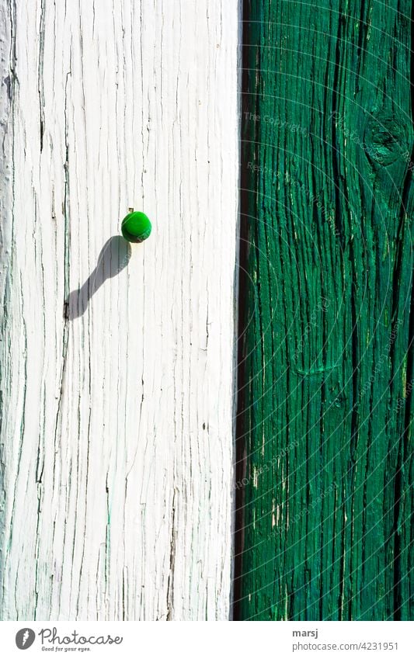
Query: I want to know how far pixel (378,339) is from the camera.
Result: From the viewpoint of this photo, pixel (378,339) is 12.0 inches away.
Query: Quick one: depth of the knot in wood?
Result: Along the camera's viewing axis, the knot in wood is 11.9 inches out.
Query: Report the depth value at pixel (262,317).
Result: Judging by eye, pixel (262,317) is 11.8 inches from the camera.
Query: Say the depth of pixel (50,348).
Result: The distance between the lens and pixel (50,348) is 11.6 inches.
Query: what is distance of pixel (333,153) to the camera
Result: From where the picture was taken, pixel (333,153) is about 11.8 inches away.
